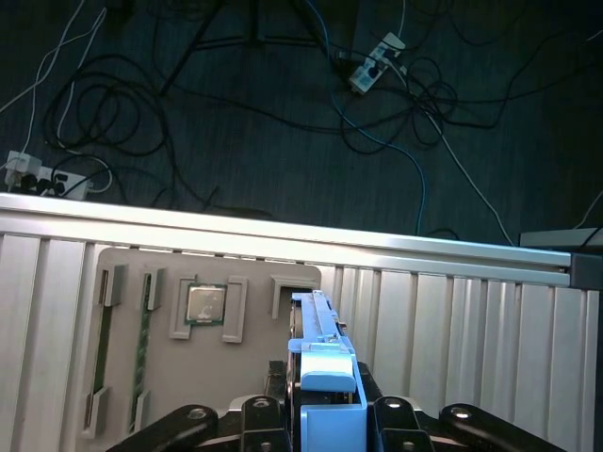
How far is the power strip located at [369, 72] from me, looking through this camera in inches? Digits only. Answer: 49.3
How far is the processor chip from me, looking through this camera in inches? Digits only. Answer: 13.5
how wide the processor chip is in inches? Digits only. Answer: 1.3
